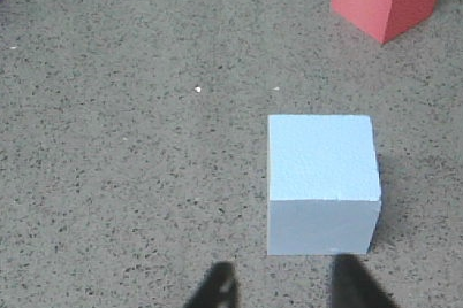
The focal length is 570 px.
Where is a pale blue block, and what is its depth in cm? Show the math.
Location: (323, 162)
Edges: (324, 115), (324, 253)
Apparent size = 253 - 115 = 138 px
Real size: about 8.1 cm
Distance from the camera = focal length * real size / apparent size = 570 * 8.1 / 138 = 33.5 cm
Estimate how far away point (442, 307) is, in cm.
31.9
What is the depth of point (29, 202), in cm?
35.3
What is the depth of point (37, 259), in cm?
33.0
